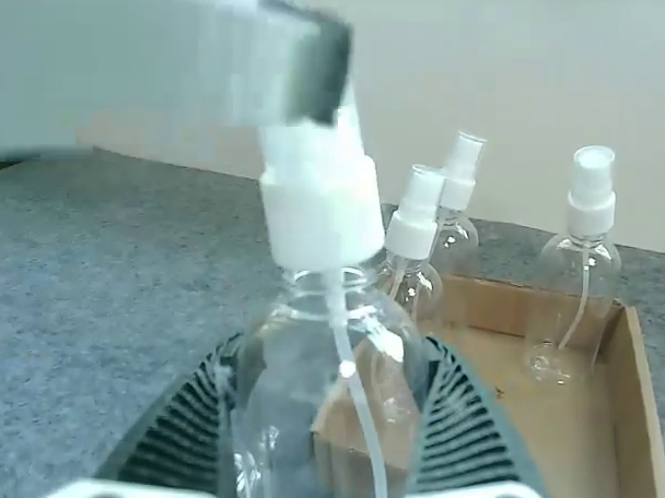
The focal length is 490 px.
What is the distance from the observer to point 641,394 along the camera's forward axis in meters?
0.241

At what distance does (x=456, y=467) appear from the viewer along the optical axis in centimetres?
7.9

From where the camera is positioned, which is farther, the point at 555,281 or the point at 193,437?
the point at 555,281

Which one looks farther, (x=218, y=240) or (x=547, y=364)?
(x=218, y=240)

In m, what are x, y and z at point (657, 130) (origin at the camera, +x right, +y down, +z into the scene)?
(0.257, -0.094, 0.382)

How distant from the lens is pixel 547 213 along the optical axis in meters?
0.451

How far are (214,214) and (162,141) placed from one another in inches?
7.05

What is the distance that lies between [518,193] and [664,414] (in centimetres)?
23.2

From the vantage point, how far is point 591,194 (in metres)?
0.234

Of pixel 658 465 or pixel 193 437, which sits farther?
pixel 658 465

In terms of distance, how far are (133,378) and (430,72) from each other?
345 millimetres

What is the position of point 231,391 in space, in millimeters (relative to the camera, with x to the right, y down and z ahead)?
(-20, 28, 99)

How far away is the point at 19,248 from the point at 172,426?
0.471 meters

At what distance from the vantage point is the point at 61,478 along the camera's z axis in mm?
265

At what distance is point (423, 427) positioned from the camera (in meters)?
0.088

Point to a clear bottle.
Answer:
(316,358)

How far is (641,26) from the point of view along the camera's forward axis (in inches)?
14.01

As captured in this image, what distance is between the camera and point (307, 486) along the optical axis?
0.328 ft
